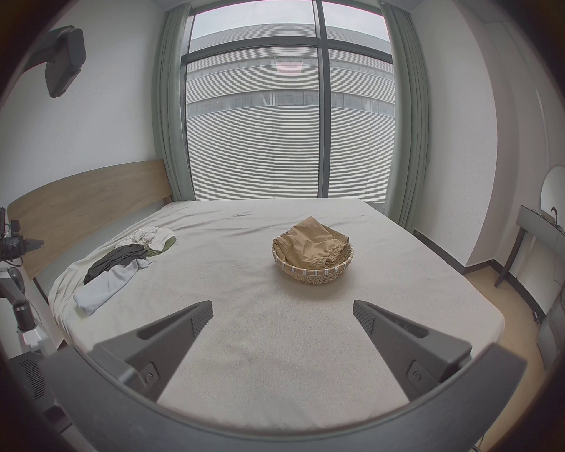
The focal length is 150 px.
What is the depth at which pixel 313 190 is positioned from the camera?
153.0cm

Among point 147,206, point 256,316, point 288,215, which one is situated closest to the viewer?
point 256,316

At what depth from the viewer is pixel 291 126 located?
51.14 inches

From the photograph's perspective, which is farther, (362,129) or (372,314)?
(362,129)

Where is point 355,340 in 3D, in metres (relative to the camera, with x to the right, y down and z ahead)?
(0.165, 0.253, 0.270)

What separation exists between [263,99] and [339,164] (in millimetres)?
960

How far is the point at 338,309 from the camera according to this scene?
348 mm

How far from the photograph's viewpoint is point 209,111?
1.221 m

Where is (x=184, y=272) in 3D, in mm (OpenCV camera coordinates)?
(-361, 172, 496)

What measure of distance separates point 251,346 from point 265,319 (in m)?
0.075

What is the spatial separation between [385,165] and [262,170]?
1234 mm

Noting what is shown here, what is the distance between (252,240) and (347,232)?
1.545ft

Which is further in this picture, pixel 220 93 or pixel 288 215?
pixel 220 93

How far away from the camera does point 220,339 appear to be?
0.285 metres

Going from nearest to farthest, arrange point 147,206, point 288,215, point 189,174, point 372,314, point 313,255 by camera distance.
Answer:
point 372,314, point 313,255, point 288,215, point 147,206, point 189,174

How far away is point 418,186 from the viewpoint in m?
1.165

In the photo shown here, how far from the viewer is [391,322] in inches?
2.30

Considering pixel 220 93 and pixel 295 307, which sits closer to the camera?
pixel 295 307

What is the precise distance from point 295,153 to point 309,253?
122.1 cm

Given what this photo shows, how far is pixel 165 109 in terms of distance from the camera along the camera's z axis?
101.4 cm

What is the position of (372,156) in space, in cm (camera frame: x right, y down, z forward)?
(87.7, -66.9, 126.6)

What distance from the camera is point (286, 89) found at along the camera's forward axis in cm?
114.5

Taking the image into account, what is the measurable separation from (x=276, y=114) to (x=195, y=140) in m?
0.859
